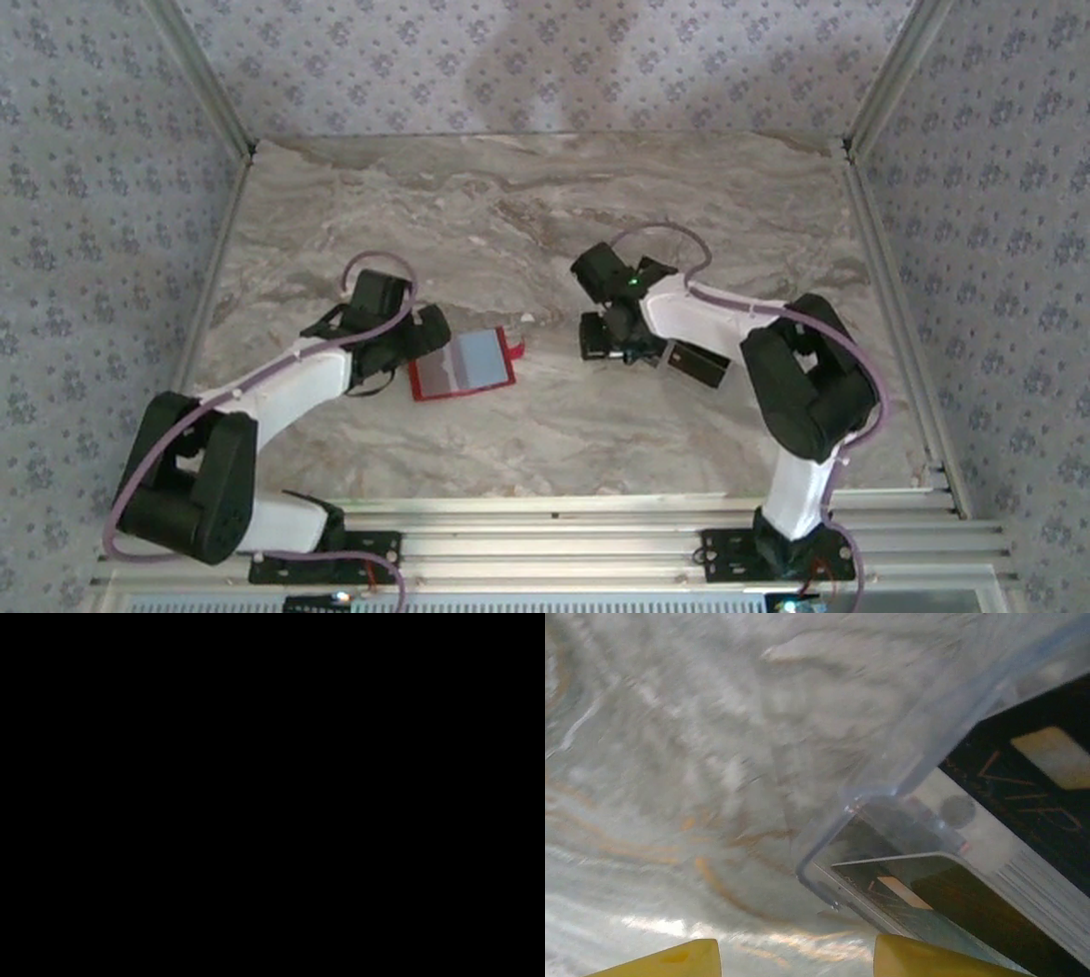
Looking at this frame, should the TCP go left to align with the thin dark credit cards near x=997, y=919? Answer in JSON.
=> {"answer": false}
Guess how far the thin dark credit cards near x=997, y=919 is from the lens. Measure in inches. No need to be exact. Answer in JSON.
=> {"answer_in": 3}
